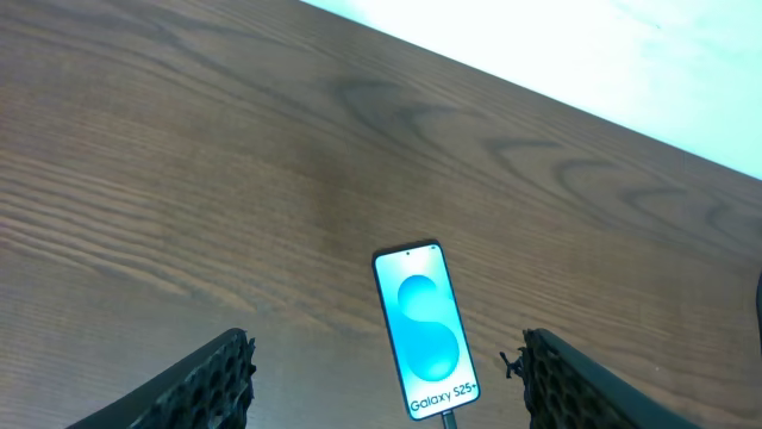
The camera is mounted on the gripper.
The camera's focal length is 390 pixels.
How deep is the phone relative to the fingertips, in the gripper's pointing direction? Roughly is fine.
Roughly 22 cm.
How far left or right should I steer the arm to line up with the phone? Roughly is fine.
Right: 4 cm.
